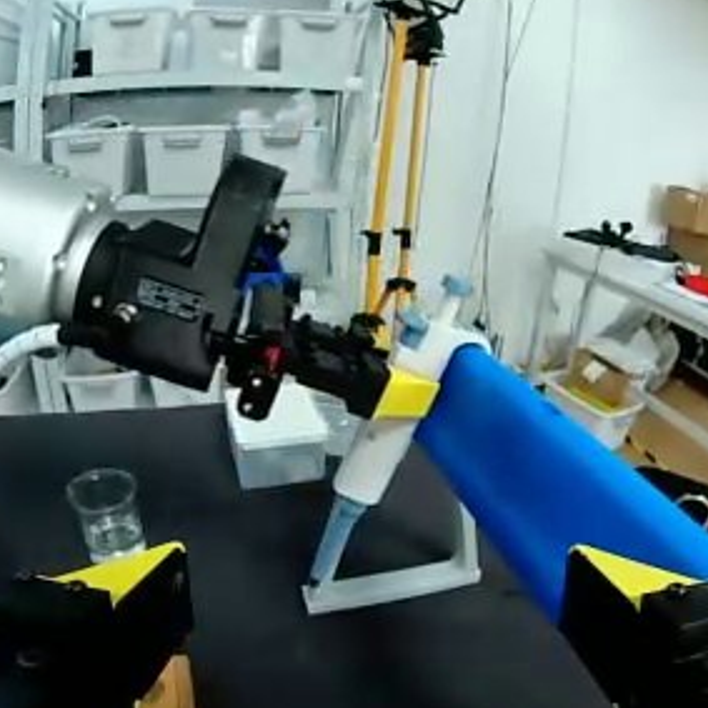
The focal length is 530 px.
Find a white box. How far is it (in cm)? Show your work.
Location: (278, 451)
Opposite edges: (232, 441), (326, 429)
Size in the image = sqrt((326 - 232)^2 + (441 - 429)^2) = 95 px
Physical size ≈ 10.7 cm
Distance from the camera = focal length * physical size / size in the image = 530 * 10.7 / 95 = 59.7 cm
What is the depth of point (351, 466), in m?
0.313
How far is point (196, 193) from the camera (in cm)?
158.3
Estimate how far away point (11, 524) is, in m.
0.454
